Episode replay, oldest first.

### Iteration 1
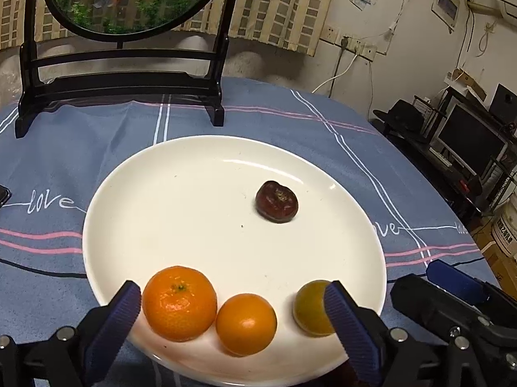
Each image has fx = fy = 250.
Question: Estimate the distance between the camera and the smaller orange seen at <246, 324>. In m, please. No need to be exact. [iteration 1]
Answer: 0.13


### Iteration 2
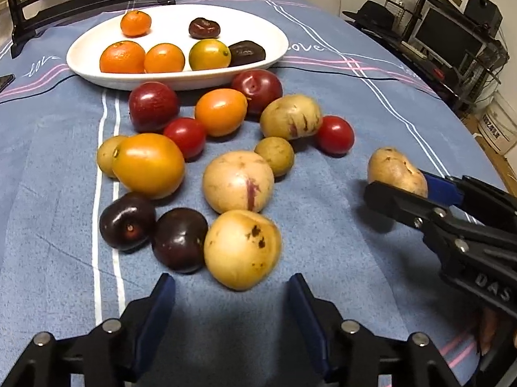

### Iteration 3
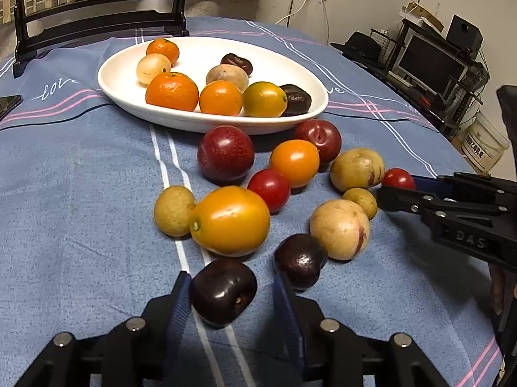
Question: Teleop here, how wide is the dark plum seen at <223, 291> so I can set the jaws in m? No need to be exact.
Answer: 0.03

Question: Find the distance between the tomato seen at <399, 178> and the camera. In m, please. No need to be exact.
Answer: 0.17

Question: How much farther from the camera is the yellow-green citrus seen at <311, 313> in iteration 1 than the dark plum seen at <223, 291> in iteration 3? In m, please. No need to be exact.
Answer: 0.04

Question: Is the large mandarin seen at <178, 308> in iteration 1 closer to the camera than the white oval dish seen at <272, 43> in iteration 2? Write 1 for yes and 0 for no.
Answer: 1

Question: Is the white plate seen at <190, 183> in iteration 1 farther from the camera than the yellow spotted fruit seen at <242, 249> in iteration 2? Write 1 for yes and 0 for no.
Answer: 1

